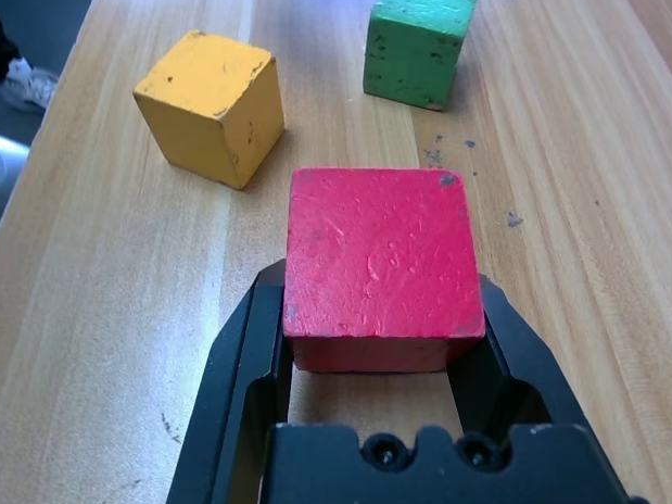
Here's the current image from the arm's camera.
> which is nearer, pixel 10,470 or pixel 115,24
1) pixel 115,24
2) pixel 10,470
2
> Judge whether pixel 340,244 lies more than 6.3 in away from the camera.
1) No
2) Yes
1
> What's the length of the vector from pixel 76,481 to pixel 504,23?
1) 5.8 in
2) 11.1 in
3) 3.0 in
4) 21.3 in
2
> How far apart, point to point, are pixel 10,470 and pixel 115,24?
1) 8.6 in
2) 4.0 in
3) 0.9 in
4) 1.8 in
1
